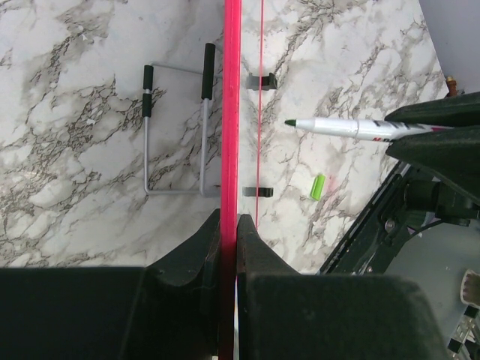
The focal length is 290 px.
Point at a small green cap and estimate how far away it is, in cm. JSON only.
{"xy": [316, 193], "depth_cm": 48.4}
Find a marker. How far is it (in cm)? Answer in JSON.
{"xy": [372, 130], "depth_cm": 13.7}
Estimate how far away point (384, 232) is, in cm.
59.0
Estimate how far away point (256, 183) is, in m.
0.42
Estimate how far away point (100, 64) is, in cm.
31.3
